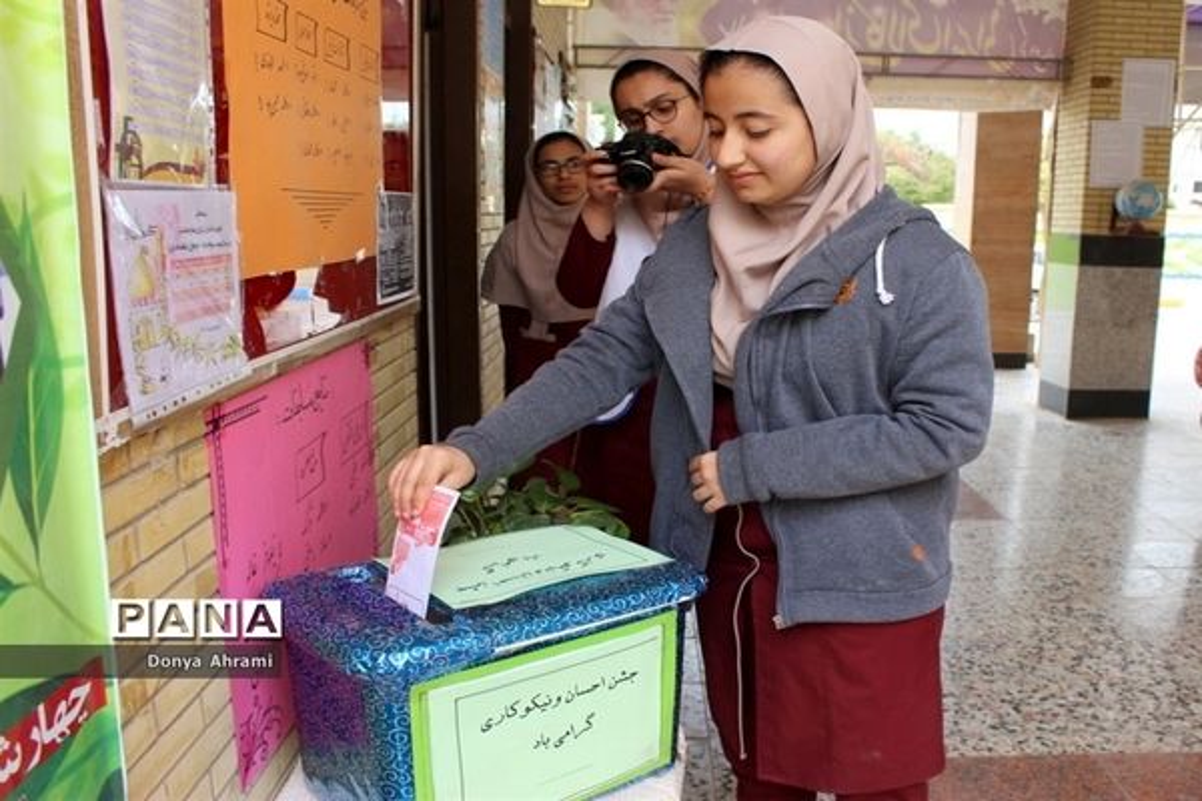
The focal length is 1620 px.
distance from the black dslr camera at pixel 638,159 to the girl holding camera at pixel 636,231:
0.2 m
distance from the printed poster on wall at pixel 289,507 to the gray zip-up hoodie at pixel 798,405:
0.8 m
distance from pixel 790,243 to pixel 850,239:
0.1 m
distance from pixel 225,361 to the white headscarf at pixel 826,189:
0.9 m
